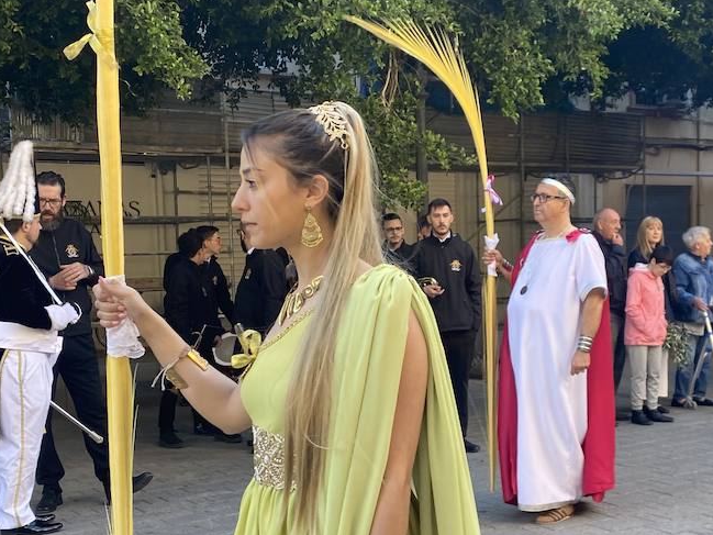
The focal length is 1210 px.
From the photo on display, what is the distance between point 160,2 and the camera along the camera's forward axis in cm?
848

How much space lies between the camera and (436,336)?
221 cm

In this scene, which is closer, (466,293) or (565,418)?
(565,418)

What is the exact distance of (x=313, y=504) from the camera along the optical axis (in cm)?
221

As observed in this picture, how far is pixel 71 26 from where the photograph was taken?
8991mm

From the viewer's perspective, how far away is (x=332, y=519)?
2135 millimetres

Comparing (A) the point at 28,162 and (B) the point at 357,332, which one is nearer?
(B) the point at 357,332

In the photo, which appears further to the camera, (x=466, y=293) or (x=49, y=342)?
(x=466, y=293)

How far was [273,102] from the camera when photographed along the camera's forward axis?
15.3 metres

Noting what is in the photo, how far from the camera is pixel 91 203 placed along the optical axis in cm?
1466

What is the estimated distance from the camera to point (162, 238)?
1529cm

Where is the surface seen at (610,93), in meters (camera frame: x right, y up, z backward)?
(3.67, 2.51, -17.48)

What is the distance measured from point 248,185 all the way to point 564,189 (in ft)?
16.9

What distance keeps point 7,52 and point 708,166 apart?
50.2 feet

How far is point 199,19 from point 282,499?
27.1 ft

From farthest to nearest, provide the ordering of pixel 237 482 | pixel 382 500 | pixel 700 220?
pixel 700 220, pixel 237 482, pixel 382 500

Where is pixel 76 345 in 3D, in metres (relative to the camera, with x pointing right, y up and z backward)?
(-1.80, -0.51, -7.99)

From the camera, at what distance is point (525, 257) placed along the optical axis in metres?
7.46

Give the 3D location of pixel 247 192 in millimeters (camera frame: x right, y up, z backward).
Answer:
(-203, 139, -2323)

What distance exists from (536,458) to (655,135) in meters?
14.4

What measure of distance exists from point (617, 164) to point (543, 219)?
13.1 metres

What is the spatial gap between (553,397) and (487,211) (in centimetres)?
122

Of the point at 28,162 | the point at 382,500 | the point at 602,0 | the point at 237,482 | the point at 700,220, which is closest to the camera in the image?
the point at 382,500
